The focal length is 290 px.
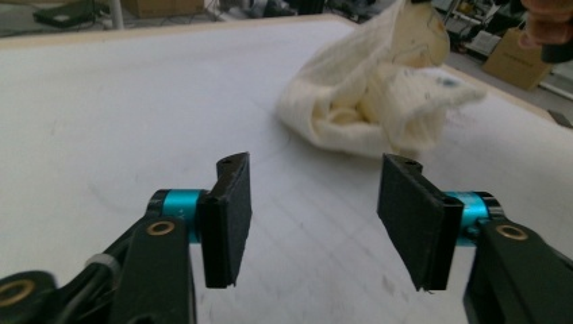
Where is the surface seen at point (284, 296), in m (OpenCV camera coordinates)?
(-0.001, 0.066, 0.143)

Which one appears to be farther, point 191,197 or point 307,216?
point 307,216

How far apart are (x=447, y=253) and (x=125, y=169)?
0.18 metres

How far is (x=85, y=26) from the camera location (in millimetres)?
1737

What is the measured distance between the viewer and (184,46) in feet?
1.09

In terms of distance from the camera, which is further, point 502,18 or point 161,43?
point 502,18

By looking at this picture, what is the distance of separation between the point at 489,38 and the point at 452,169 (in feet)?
10.97

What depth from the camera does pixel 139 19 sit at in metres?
2.00

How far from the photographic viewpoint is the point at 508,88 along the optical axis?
2.40 m

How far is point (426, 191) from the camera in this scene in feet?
0.25

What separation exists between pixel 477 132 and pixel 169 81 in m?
0.32

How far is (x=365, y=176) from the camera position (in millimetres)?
223

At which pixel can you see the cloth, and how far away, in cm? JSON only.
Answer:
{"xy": [365, 107], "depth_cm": 22.6}

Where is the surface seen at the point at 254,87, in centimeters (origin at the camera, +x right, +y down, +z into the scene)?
(-3.2, -7.5, 29.2)

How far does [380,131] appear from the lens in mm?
211

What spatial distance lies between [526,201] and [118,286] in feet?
0.96

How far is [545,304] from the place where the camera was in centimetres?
4.8

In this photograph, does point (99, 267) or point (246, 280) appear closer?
point (99, 267)
